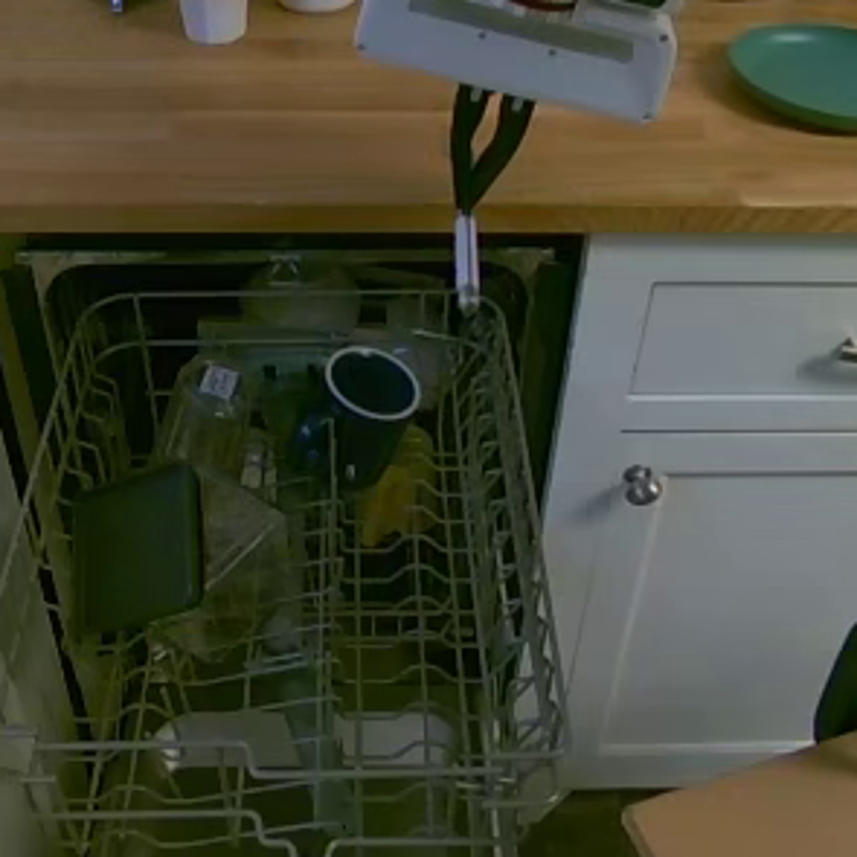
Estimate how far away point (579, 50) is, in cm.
71.0
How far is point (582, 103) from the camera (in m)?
0.728
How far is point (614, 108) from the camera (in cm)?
72.7
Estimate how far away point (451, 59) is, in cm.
72.3
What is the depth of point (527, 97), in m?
0.733
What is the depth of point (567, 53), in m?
0.711
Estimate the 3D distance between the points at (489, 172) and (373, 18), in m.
0.134
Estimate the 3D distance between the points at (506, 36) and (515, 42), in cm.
0.7
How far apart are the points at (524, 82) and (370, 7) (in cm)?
10.8
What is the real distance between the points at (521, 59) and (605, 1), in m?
0.066
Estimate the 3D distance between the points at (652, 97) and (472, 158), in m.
0.122
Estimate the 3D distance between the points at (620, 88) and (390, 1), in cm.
15.3
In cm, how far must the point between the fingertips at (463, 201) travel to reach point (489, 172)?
3.7
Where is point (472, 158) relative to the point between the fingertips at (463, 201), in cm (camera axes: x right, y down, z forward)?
0.2, -2.6, -3.4
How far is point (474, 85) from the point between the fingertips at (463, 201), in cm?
9.4
